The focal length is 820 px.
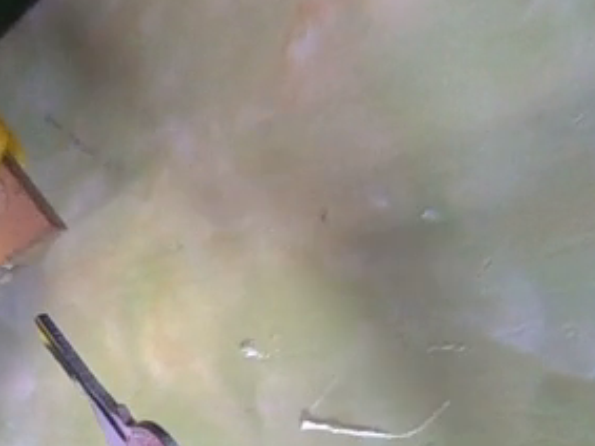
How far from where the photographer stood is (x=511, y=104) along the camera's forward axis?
10.1 centimetres

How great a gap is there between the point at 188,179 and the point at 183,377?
3.5 centimetres

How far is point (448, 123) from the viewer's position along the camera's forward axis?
10.7 cm

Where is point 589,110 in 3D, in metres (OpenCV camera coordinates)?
(0.031, -0.012, 0.095)

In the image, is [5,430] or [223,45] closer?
[223,45]

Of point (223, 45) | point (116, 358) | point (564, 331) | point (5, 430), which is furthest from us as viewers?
point (5, 430)

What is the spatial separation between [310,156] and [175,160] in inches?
1.28

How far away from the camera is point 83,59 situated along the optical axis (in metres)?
0.167

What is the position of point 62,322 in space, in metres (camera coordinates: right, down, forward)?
(-0.051, 0.022, 0.172)

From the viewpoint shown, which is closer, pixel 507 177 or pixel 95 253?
pixel 507 177

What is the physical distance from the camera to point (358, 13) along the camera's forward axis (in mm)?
117

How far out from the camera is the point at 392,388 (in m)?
0.113

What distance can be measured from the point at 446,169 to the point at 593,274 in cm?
2.2

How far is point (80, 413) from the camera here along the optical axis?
6.55 inches

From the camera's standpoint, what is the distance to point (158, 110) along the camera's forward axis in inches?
5.87

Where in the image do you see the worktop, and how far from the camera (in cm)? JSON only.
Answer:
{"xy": [495, 114], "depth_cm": 10.3}

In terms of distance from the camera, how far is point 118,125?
15.8 cm

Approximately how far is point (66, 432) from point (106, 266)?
0.039m
